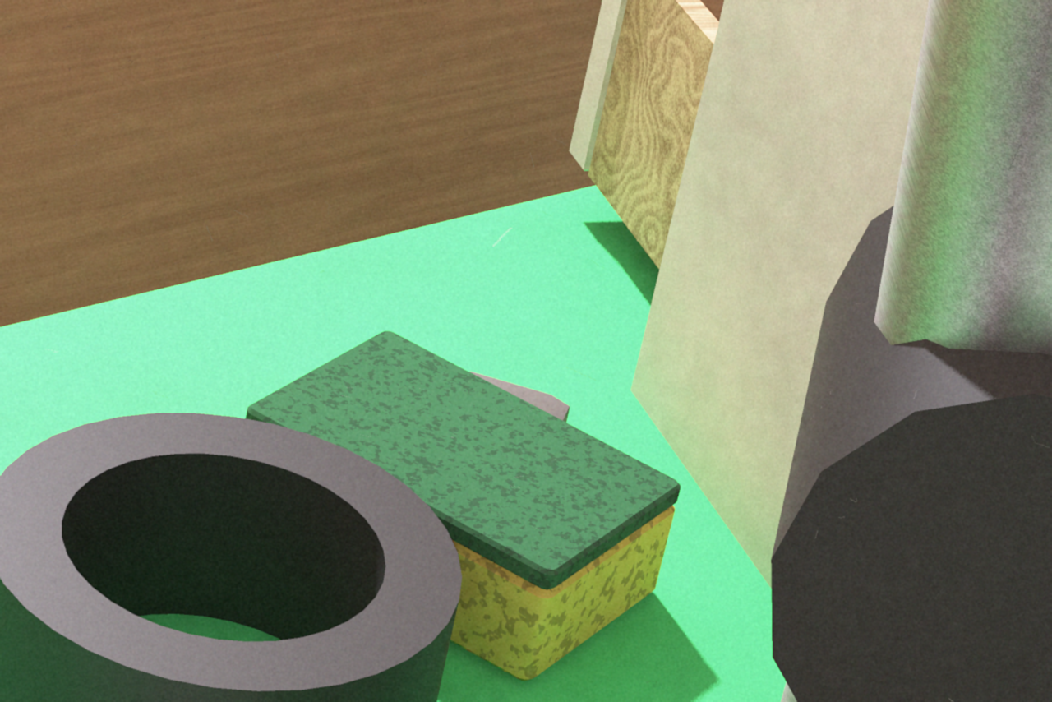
Check whether the spot at (x=69, y=186) lies at a greater depth than the spot at (x=684, y=219).
=> yes
The spot at (x=132, y=443) to the spot at (x=50, y=533), how far?
=> approximately 4.6 cm
From the camera's point of view, is the sponge at (x=496, y=494) or the spot at (x=334, y=260) farther away?
=> the spot at (x=334, y=260)
is the camera less than 100 cm away from the spot at (x=50, y=533)
=> yes
What's the z-distance of the spot at (x=132, y=443) from the camera?
=> approximately 83.1 cm
What distance is the spot at (x=583, y=180) from the camera at?
=> approximately 138.0 cm
Work out how far the spot at (x=385, y=489) is from the camera's viewpoint.
=> approximately 83.4 cm
